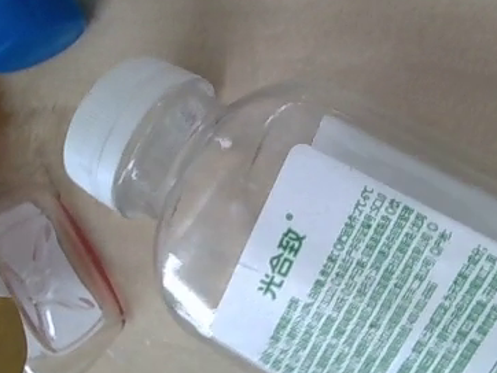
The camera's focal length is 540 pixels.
**Question:** Between the claim that the blue cap seen at <18, 15> is further left than the bottle seen at <337, 253> and the claim that the bottle seen at <337, 253> is further left than the blue cap seen at <18, 15>, which is mistaken, the second claim or the first claim?
**Answer:** The second claim

**Question:** Suppose the picture is mirrored left-to-right. Is the smooth white printed label seen at <427, 335> then to the right or left of the blue cap seen at <18, 15>?
**Answer:** Left

**Question:** In 'from the camera, the bottle seen at <337, 253> is on the ___ of the smooth white printed label seen at <427, 335>', which option is correct, right or left?
**Answer:** Left

**Question:** If rows were numbered upward starting from the bottom edge, which of the smooth white printed label seen at <427, 335> or the blue cap seen at <18, 15> would be in a lower-numbered row?
**Answer:** The smooth white printed label

